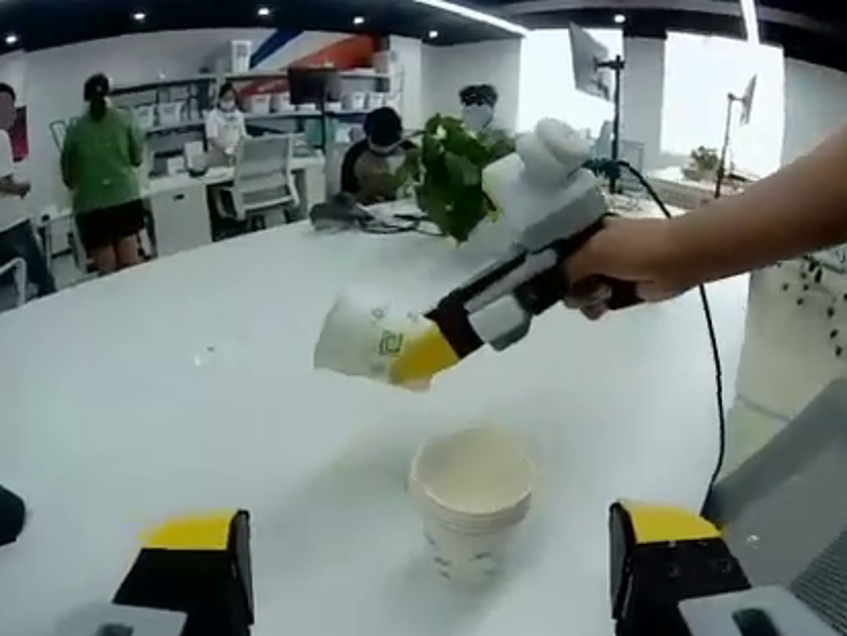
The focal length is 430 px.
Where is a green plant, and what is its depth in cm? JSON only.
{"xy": [450, 156], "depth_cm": 79.9}
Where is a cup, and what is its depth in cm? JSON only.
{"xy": [468, 483], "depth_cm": 24.6}
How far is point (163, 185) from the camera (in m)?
2.525
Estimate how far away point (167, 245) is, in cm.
247.3
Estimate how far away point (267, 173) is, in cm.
286.3
